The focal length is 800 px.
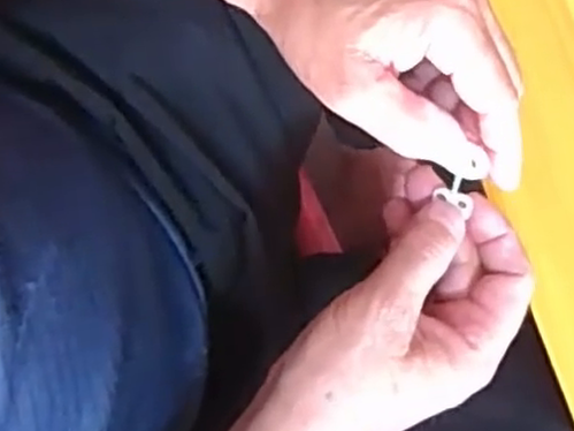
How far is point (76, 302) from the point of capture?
14.02 inches

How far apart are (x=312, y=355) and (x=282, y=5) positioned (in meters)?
0.141

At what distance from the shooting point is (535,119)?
39.4 centimetres

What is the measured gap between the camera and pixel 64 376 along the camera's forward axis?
0.347 m

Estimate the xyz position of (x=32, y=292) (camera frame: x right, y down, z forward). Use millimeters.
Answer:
(-95, 28, 339)

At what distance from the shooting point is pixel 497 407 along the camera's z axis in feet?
1.387

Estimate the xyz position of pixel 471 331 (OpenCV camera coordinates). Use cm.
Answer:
(7.8, 4.9, 33.6)

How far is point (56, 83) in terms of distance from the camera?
459 millimetres

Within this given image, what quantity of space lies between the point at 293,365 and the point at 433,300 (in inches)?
2.68

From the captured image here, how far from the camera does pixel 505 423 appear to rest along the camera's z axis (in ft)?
1.371

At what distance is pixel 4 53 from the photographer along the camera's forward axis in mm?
457

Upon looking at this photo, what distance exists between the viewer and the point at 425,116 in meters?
0.325

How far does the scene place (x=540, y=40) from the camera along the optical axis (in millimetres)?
395

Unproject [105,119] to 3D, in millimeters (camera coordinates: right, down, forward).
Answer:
(-95, -53, 460)
